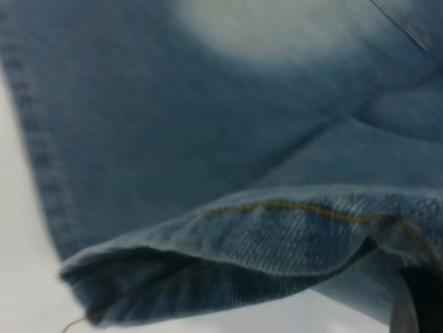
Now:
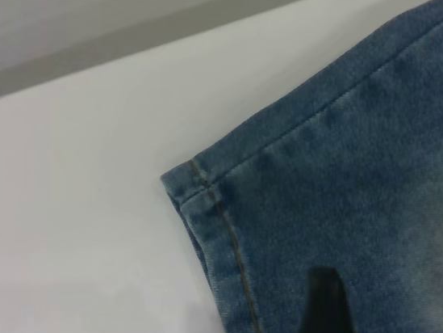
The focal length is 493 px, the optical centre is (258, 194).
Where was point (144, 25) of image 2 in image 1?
out of view
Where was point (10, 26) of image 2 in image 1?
out of view
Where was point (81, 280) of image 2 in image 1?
out of view
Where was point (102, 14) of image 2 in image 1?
out of view
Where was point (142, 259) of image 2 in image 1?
out of view
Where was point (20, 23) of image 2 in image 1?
out of view
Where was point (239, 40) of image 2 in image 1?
out of view
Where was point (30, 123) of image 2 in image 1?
out of view
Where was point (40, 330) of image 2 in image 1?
out of view
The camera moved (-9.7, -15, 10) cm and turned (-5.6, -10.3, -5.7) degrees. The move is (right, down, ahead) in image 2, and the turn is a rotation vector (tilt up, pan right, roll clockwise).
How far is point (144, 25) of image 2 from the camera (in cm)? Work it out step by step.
In image 1: out of view, so can't triangulate
Depth by eye ~ 27.1 cm
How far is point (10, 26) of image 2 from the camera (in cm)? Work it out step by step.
In image 1: out of view, so can't triangulate
Depth by eye ~ 28.5 cm
